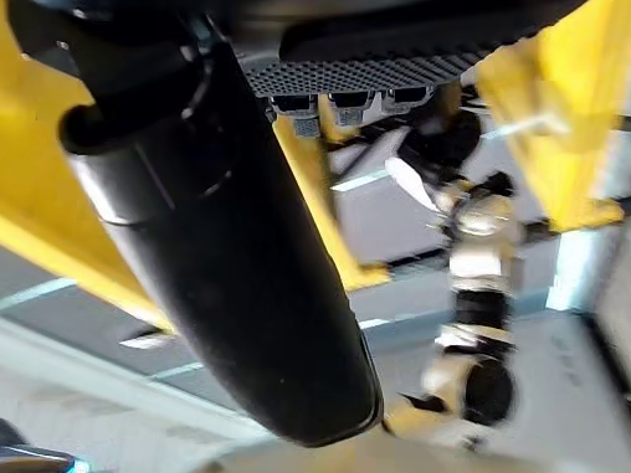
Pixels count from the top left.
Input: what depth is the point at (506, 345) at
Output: The point at (506, 345) is at a depth of 17.4 inches.
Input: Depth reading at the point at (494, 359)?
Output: Looking through the camera, the point at (494, 359) is about 16.9 inches away.
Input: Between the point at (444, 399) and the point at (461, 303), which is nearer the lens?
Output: The nearer to the camera, of the point at (461, 303) and the point at (444, 399), is the point at (444, 399).
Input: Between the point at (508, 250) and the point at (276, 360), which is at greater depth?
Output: Of the two, the point at (508, 250) and the point at (276, 360), the farther is the point at (508, 250).
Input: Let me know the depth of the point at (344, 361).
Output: The distance from the camera to the point at (344, 361) is 3.1 inches.
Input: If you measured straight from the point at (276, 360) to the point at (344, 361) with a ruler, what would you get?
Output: The actual distance between the point at (276, 360) and the point at (344, 361) is close to 0.7 inches.
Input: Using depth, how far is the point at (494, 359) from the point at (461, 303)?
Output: The distance of the point at (494, 359) from the point at (461, 303) is about 2.9 inches.
